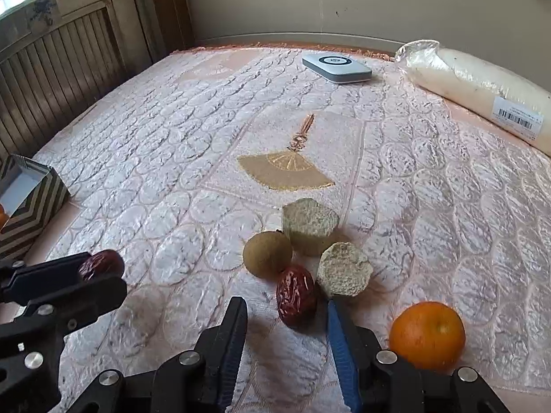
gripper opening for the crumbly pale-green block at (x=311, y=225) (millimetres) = 29
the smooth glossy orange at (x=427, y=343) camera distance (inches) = 3.5
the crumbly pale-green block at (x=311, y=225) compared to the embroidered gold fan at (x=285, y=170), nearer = crumbly pale-green block
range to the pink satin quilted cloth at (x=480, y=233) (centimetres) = 14.3
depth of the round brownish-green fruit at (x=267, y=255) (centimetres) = 12.6
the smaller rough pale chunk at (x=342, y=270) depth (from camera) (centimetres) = 12.2
